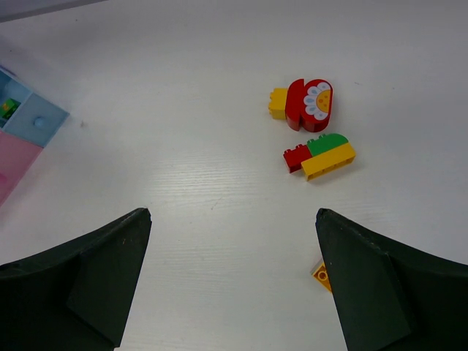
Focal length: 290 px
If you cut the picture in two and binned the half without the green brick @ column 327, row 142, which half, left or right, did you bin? Left
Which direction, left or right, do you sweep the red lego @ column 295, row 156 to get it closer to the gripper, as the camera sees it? Left
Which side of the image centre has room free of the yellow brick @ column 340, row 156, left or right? Left
